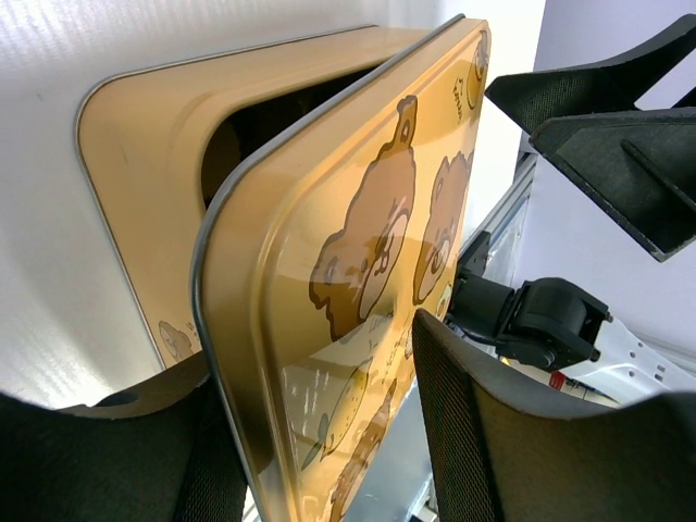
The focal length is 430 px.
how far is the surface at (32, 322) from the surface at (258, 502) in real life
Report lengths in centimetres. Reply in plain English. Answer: Just about 9.1 cm.
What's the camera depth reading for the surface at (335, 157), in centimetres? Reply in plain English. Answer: Close to 8.0 cm.
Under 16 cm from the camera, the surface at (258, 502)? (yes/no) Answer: Yes.
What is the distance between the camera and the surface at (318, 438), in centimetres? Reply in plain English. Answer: Around 11.5 cm.
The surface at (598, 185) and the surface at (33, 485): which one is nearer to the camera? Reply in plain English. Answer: It's the surface at (33, 485).
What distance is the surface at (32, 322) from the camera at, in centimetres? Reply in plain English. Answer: The depth is 13.2 cm.
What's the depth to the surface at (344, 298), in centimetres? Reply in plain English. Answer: Roughly 10.1 cm from the viewpoint.
